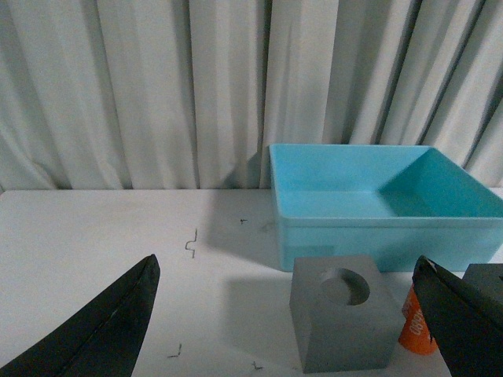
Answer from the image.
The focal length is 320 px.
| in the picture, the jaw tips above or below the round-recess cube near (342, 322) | above |
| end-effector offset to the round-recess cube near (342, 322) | 7.4 cm right, 17.3 cm down, 10.9 cm forward |
